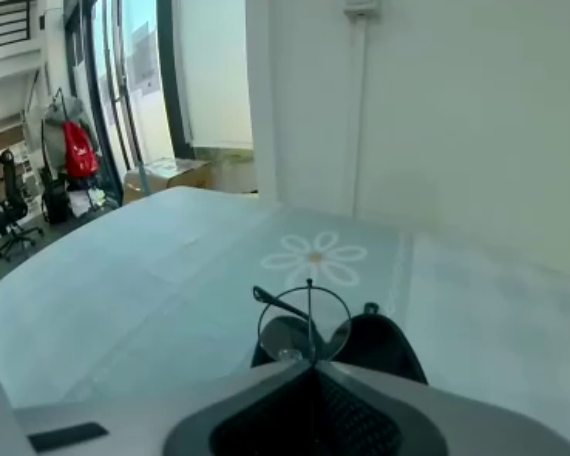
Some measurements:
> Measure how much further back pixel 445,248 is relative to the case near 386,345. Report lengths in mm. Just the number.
166
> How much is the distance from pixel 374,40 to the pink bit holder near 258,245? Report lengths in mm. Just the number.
Pink bit holder not visible.
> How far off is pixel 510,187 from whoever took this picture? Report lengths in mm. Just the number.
412
